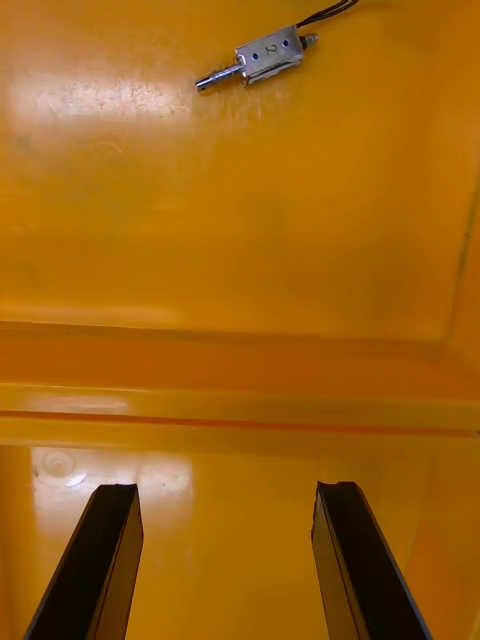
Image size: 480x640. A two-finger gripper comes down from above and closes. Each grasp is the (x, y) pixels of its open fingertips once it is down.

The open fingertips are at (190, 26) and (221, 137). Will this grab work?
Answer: Yes

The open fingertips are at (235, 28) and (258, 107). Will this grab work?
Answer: Yes

